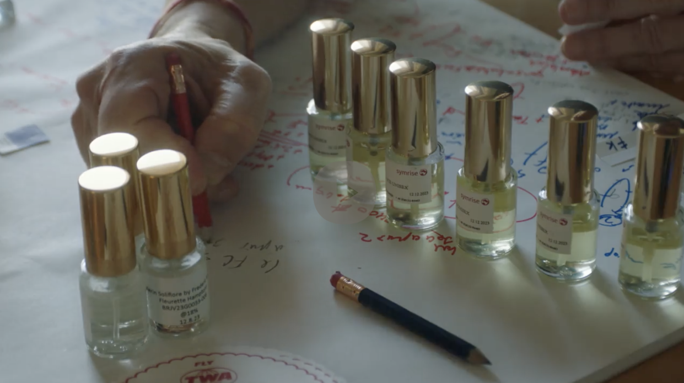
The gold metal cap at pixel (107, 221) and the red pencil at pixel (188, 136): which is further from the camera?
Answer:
The red pencil is the more distant one.
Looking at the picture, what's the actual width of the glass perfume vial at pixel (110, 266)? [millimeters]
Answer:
Roughly 19 mm.
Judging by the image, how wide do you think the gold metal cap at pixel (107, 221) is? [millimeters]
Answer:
Somewhere near 18 mm.
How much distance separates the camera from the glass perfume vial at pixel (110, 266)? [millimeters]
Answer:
Somewhere near 446 mm.
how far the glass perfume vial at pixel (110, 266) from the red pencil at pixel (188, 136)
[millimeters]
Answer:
The distance is about 87 mm.
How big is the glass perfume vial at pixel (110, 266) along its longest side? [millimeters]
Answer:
Best guess, 68 mm.
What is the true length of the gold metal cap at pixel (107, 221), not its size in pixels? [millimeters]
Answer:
Roughly 38 mm.
